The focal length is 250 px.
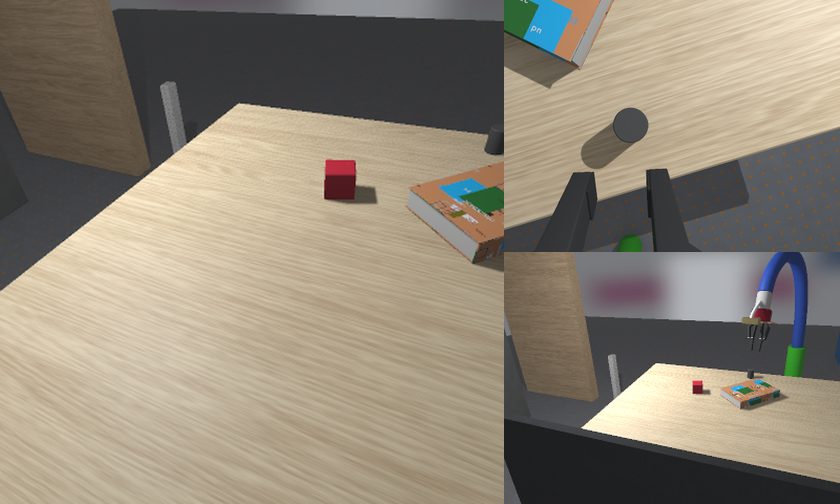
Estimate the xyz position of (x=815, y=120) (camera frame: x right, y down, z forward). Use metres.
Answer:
(0.127, -0.005, 0.246)

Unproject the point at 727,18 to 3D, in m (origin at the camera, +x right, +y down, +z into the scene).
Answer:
(0.049, -0.097, 0.238)

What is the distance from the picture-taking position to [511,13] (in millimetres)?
193

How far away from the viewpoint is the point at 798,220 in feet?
3.41

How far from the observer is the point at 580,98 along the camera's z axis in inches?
8.92

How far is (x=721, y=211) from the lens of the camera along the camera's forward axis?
39.87 inches

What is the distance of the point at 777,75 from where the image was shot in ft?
0.80

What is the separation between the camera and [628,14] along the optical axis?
230 millimetres

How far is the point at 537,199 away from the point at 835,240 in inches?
46.15

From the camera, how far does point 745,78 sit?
0.787 ft

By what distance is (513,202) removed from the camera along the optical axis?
0.22m

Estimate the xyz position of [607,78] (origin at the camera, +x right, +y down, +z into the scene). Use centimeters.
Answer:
(-5.9, -4.4, 22.9)

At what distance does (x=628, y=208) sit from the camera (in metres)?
0.98
